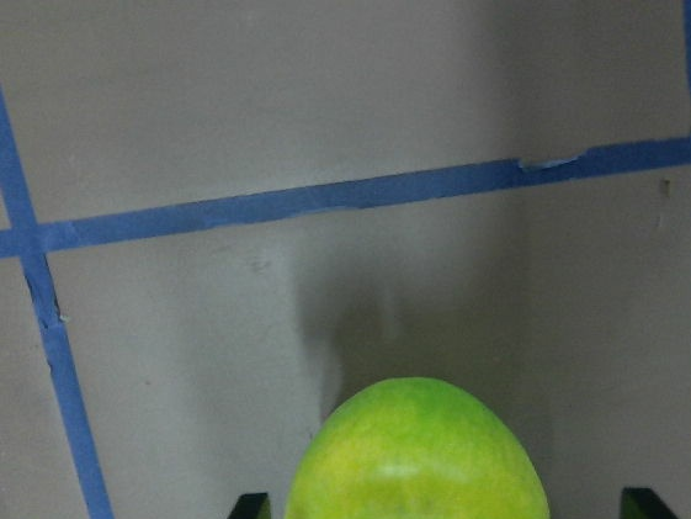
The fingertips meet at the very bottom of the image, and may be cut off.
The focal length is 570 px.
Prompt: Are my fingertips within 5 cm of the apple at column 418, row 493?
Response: yes

